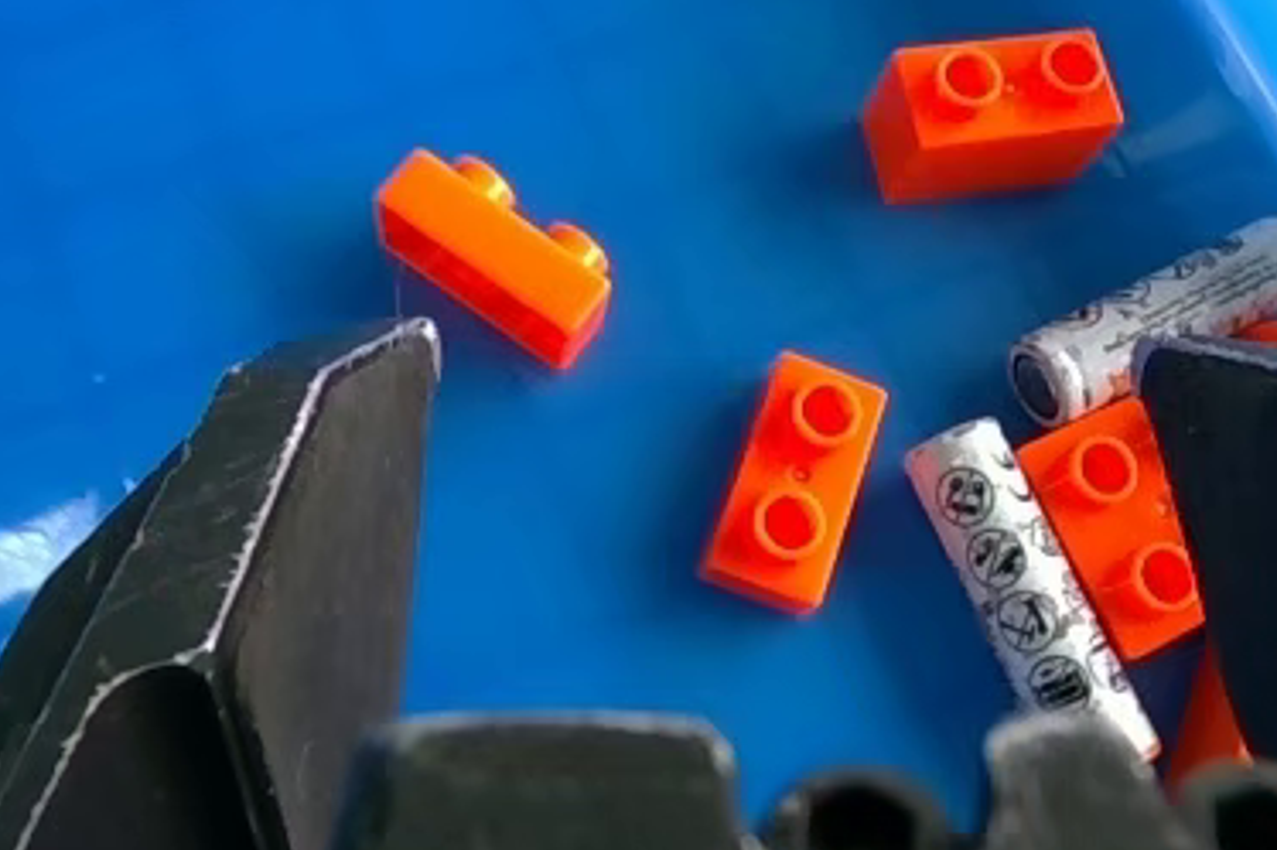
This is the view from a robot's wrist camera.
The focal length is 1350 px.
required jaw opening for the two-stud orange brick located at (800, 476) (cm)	1.5
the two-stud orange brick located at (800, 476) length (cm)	2.9
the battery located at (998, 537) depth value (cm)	16.5
